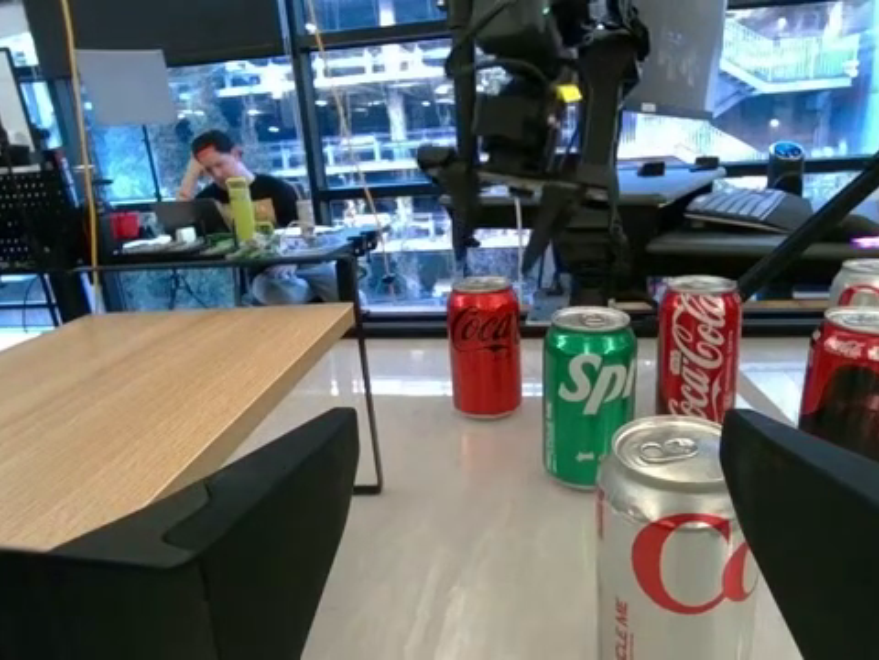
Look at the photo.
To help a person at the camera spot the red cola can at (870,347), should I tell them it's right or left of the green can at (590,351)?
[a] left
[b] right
[b] right
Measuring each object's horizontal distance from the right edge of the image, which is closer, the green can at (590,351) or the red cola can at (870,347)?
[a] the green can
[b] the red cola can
[b] the red cola can
